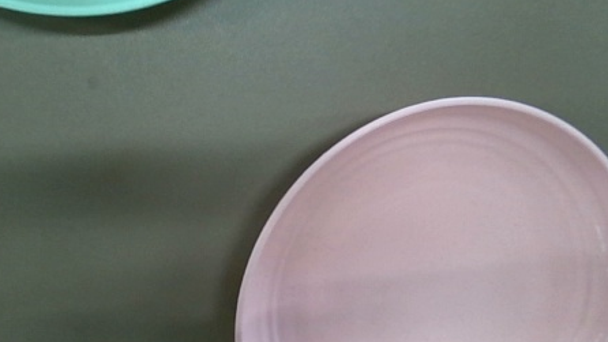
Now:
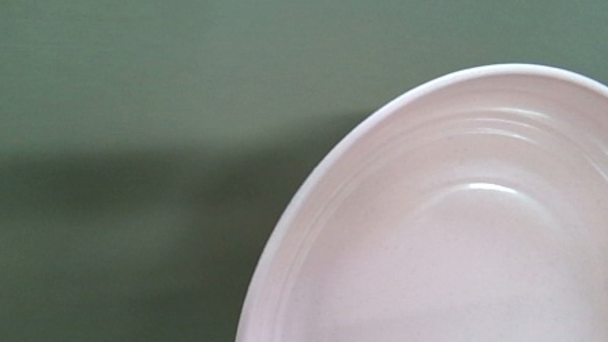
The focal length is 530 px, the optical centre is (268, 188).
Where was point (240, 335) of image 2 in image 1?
moved
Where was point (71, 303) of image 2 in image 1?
out of view
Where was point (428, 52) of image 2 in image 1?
out of view
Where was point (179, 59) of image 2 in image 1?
out of view
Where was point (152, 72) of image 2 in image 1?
out of view
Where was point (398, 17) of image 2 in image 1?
out of view
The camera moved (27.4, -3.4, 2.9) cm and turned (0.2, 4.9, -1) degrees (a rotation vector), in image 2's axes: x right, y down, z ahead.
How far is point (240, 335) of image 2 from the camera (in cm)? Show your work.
Same point in image 1: it moved, so can't triangulate
Estimated depth ≈ 15.2 cm
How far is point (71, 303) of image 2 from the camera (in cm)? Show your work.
Same point in image 1: out of view, so can't triangulate
Estimated depth ≈ 25.9 cm
